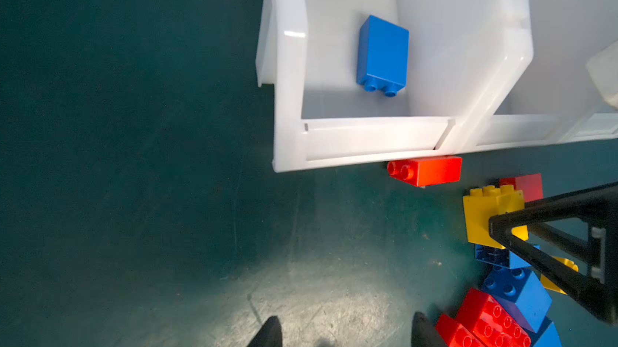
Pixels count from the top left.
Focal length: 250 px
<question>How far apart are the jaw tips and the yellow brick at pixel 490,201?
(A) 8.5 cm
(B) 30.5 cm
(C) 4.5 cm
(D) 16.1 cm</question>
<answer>(D)</answer>
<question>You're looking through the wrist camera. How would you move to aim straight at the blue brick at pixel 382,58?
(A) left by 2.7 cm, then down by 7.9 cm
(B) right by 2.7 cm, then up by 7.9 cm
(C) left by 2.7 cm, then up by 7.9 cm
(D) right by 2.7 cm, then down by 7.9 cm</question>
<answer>(B)</answer>
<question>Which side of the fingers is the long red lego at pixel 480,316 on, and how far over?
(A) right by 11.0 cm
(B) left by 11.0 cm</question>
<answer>(A)</answer>
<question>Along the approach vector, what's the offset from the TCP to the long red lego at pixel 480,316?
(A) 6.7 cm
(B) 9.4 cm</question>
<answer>(A)</answer>
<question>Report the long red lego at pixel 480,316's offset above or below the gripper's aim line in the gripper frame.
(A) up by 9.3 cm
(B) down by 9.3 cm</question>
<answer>(B)</answer>
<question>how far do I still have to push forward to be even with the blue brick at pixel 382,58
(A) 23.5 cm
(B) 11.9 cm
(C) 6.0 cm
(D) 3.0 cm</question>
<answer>(B)</answer>
